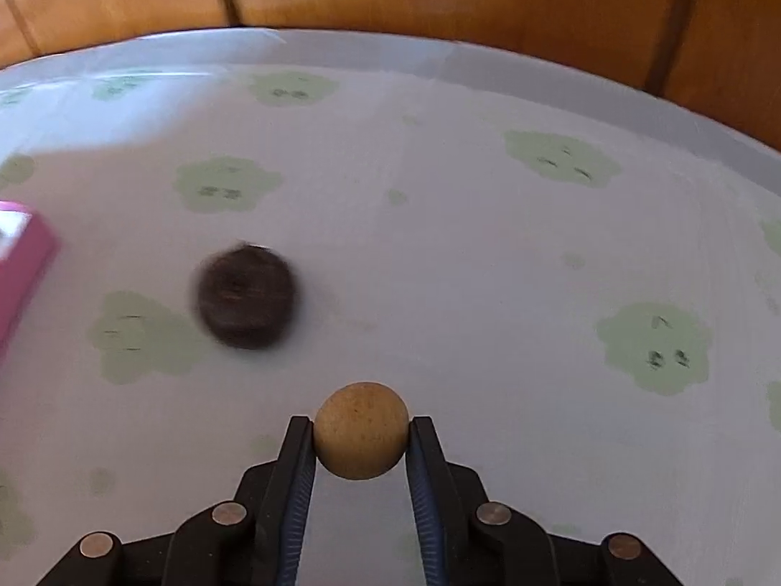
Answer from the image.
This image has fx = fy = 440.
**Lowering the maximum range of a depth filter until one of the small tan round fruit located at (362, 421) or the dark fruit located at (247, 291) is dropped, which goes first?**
The dark fruit

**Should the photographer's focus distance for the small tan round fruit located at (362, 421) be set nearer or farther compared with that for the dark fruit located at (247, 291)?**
Nearer

